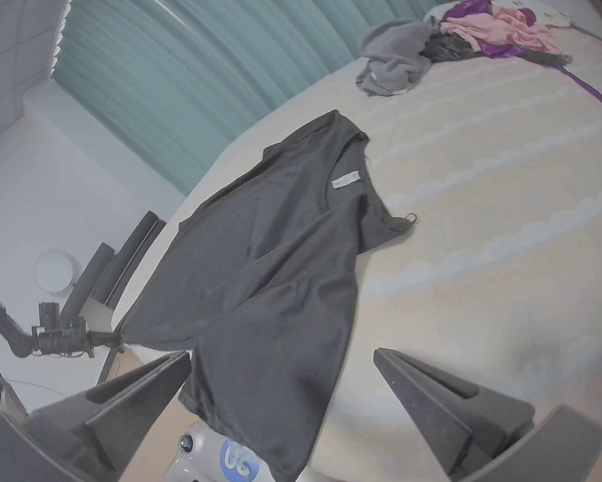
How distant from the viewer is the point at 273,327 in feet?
0.51

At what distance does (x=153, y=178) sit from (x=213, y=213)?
7.891 ft

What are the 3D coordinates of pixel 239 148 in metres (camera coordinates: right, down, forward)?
(-0.295, -0.462, 0.927)

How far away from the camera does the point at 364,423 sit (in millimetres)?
86

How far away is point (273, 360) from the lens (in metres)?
0.14

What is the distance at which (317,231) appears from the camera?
18.3 centimetres

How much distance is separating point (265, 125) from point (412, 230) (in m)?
1.02

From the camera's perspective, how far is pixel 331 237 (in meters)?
0.17

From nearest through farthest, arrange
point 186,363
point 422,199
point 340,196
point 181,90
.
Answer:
point 186,363 < point 422,199 < point 340,196 < point 181,90

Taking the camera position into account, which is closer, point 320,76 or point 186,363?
point 186,363

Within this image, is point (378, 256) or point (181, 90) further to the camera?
point (181, 90)

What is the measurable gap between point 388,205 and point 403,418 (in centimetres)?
15.9

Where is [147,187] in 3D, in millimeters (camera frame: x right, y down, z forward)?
(-1845, -686, 2017)

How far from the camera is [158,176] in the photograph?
7.046 ft

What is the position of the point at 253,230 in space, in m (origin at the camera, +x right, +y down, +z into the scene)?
(-0.066, -0.015, 0.276)

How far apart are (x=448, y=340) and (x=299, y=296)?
0.11 m

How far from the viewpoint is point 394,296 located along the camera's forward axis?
12.6 cm

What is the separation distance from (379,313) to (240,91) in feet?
6.24

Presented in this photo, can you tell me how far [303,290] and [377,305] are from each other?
0.06 metres

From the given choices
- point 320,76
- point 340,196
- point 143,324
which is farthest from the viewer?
point 320,76

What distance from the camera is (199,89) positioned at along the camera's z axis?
1415 mm

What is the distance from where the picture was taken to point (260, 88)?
4.513 feet
